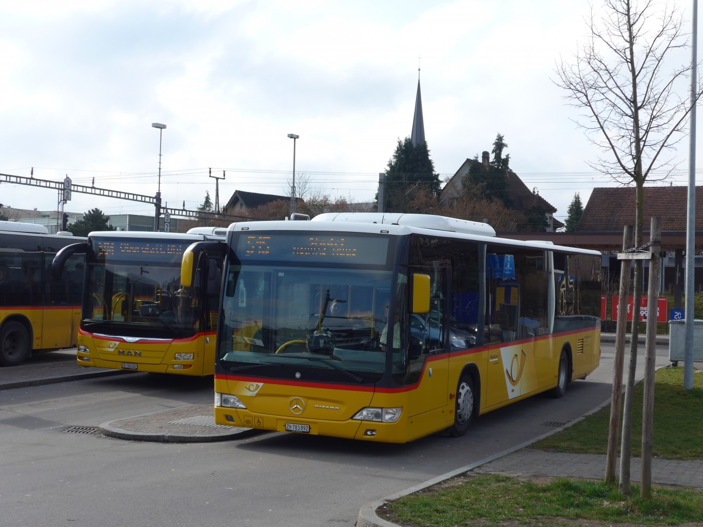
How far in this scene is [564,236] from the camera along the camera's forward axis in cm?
4684

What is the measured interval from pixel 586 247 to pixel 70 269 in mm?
34431

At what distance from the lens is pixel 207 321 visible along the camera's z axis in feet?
49.2

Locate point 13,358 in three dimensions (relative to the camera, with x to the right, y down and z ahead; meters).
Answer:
(-7.35, 2.06, 17.34)

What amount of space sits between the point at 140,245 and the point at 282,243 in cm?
602

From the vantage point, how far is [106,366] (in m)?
14.7

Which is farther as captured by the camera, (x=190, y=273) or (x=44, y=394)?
(x=44, y=394)

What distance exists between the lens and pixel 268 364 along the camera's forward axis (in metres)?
9.59

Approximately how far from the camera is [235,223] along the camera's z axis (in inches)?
406

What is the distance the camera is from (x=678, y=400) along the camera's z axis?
47.4 feet

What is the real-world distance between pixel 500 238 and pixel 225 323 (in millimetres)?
4912

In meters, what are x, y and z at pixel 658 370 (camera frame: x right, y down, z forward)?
(7.77, 2.70, 20.19)

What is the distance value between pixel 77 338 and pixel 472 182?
54.5 meters

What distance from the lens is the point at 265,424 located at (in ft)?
31.6

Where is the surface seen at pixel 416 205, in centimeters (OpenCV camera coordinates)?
(502, -448, 6134)

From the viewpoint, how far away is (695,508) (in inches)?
263

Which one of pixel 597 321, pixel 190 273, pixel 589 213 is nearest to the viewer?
pixel 190 273

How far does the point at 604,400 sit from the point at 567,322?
166 cm

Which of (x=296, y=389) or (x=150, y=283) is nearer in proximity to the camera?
(x=296, y=389)

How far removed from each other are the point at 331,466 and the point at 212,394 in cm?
628

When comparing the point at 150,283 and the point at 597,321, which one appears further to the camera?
the point at 597,321

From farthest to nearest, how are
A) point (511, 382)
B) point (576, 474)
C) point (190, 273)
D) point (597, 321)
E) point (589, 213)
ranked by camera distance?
point (589, 213), point (597, 321), point (511, 382), point (190, 273), point (576, 474)

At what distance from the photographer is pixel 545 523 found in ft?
20.7
